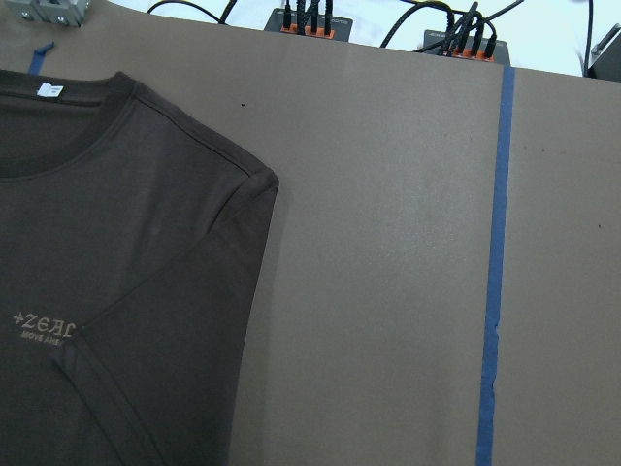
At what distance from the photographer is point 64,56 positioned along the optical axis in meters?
0.39

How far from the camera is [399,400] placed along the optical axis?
30.0 cm

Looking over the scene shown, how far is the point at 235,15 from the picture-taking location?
529mm

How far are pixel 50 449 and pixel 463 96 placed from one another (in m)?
0.40

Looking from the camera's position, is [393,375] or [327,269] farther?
[327,269]

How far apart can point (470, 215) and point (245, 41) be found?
243 millimetres

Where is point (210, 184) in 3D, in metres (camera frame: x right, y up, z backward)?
(-0.079, 0.036, -0.350)

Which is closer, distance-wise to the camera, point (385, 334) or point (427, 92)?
point (385, 334)

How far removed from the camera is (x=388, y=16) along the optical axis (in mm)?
523

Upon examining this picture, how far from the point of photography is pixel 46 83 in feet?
1.24

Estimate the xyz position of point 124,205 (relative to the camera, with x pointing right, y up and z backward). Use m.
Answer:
(-0.144, 0.020, -0.345)

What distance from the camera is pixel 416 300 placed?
0.32 meters

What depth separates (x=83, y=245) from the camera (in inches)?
13.15

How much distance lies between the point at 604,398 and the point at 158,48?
0.44 meters

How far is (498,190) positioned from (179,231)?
0.812 feet

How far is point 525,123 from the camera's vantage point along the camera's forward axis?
1.215ft

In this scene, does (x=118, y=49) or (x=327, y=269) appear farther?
(x=118, y=49)

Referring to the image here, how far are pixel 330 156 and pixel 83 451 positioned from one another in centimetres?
26.9

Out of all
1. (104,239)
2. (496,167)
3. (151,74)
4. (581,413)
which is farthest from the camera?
(151,74)

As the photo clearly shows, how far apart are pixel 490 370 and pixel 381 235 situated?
0.392 feet

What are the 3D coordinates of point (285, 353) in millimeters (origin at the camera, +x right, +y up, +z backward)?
(-18, -84, -310)

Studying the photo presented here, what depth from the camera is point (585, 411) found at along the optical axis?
29.8 centimetres

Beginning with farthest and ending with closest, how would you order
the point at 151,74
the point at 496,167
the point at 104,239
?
the point at 151,74
the point at 496,167
the point at 104,239
